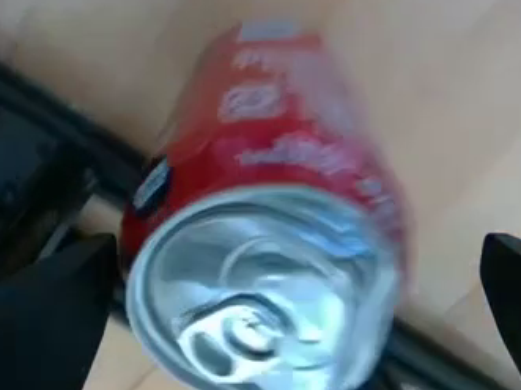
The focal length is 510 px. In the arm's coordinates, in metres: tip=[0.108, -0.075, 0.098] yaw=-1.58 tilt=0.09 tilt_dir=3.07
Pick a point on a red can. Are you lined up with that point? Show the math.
Red can: pixel (273, 269)
Where the gripper would land: (294, 254)
Error right in the picture ≈ -0.006 m
Error up in the picture ≈ 0.009 m (measured in the arm's xy plane; from this camera angle, the point appears below the landing spot)
Picture right, in the arm's axes = (cos(yaw), sin(yaw)) = (cos(-1.58), sin(-1.58)) = (-0.009, -1.000)
Picture up, in the arm's axes = (-sin(yaw), cos(yaw)) = (1.000, -0.009)
Move = error right × picture right + error up × picture up = -0.006 × (-0.009, -1.000) + 0.009 × (1.000, -0.009) = (0.009, 0.006) m
New position = tip + move = (0.108, -0.075) + (0.009, 0.006) = (0.117, -0.069) m
Length of the move = √(0.009² + 0.006²) = 0.011 m
Lined up (within 0.02 m)? 0.011 < 0.02, so yes
